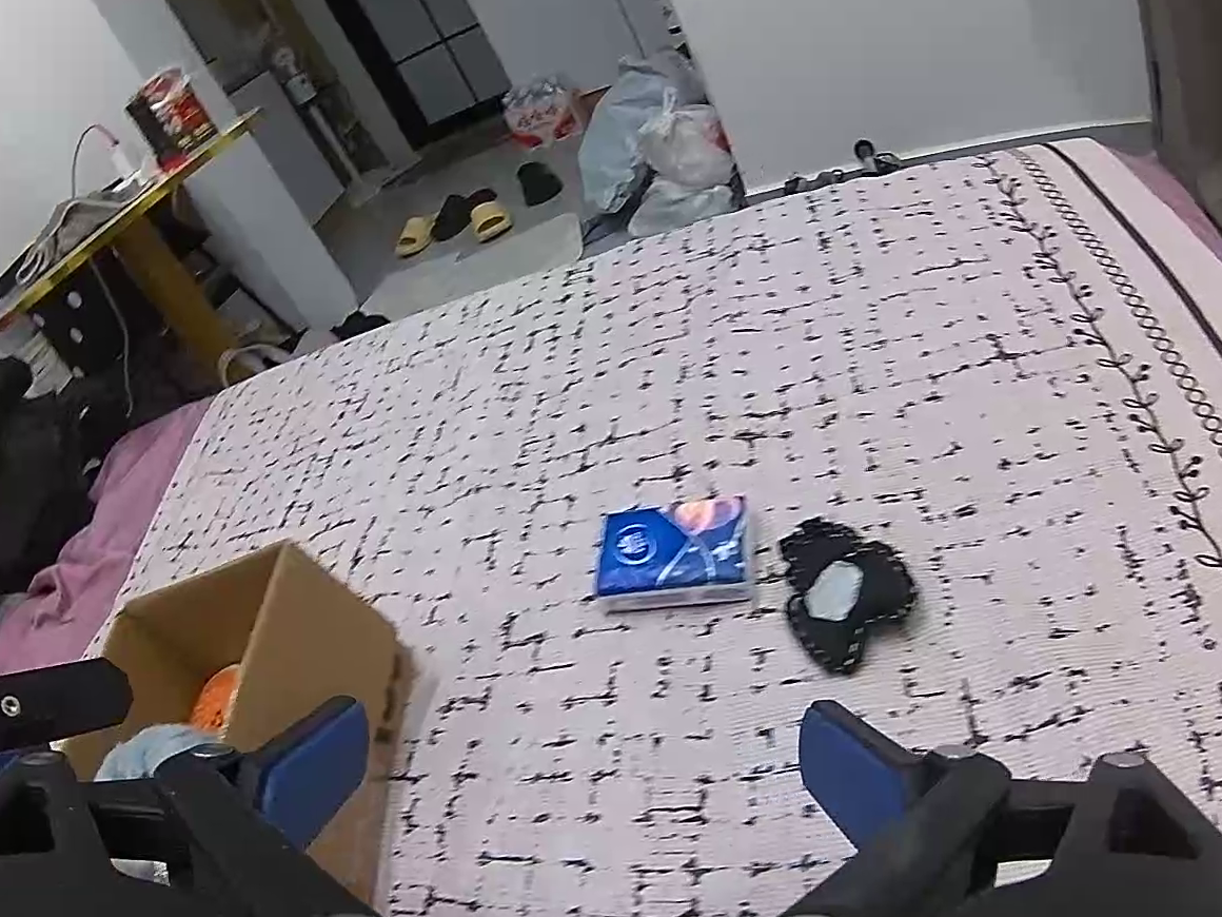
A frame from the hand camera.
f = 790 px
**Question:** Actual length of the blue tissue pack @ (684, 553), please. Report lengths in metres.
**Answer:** Approximately 0.071 metres.

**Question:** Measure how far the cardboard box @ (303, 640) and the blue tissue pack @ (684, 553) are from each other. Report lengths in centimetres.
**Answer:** I get 17.2 centimetres.

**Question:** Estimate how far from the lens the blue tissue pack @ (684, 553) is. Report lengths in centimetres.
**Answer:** Depth: 35.6 centimetres.

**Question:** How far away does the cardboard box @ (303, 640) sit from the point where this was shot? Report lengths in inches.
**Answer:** 12.4 inches, roughly.

